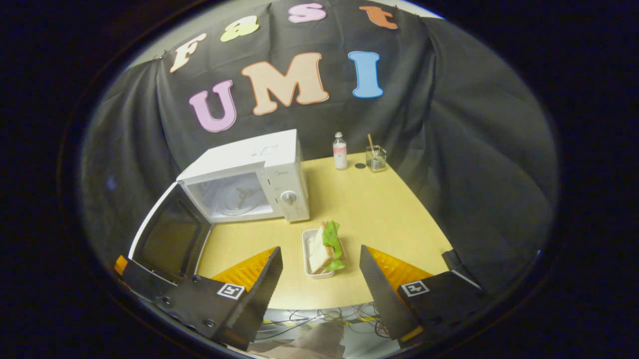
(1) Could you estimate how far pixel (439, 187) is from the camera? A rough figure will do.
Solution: around 0.78m
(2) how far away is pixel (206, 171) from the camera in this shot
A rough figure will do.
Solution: around 0.39m
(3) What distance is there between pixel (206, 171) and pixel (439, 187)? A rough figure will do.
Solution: around 1.15m
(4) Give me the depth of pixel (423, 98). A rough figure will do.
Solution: around 0.61m
